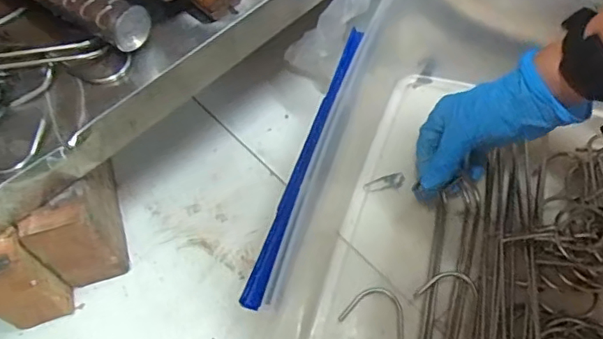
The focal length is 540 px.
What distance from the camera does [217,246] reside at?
505 mm

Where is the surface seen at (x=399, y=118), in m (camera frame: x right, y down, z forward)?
(0.103, -0.054, 0.572)

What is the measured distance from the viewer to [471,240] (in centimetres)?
49.2

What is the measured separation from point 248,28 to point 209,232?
7.58 inches

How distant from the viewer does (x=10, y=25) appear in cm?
45.0

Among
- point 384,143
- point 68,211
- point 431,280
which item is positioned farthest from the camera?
point 384,143

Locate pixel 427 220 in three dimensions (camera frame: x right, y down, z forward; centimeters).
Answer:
(11.8, 4.8, 51.1)

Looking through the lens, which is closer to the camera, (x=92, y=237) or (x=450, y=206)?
(x=92, y=237)

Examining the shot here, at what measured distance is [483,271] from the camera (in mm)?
473

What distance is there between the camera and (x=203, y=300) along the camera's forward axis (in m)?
0.477

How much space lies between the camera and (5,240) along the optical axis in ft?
1.281

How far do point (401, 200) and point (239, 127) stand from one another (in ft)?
0.597

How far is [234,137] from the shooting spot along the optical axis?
0.563 meters

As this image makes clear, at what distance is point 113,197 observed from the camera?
497mm

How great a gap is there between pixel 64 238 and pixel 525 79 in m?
0.376

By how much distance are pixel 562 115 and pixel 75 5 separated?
1.232 feet

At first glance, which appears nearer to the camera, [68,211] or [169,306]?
[68,211]

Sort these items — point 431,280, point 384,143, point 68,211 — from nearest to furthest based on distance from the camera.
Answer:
point 68,211 < point 431,280 < point 384,143

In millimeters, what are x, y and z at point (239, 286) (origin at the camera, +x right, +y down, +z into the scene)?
(-56, 104, 485)

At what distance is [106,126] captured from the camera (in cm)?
39.9

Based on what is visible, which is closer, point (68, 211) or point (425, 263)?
point (68, 211)

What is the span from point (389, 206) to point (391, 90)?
142 millimetres

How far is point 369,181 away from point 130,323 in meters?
0.255
